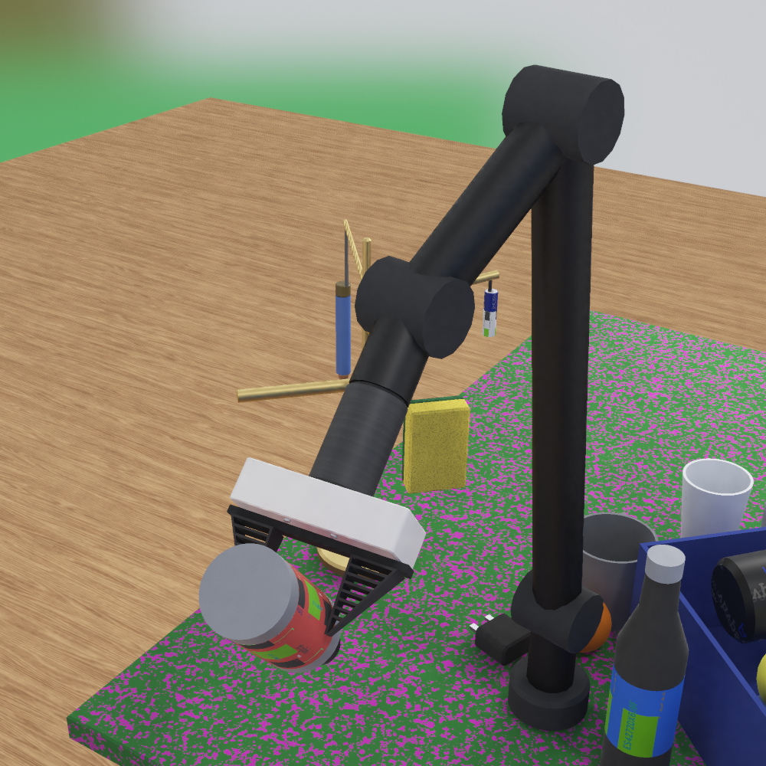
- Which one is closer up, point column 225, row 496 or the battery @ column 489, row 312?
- Looks like the battery @ column 489, row 312.
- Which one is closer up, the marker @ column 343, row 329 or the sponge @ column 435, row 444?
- Looks like the sponge.
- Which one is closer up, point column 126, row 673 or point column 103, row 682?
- Looks like point column 126, row 673.
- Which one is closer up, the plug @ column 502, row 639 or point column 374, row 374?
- Looks like point column 374, row 374.
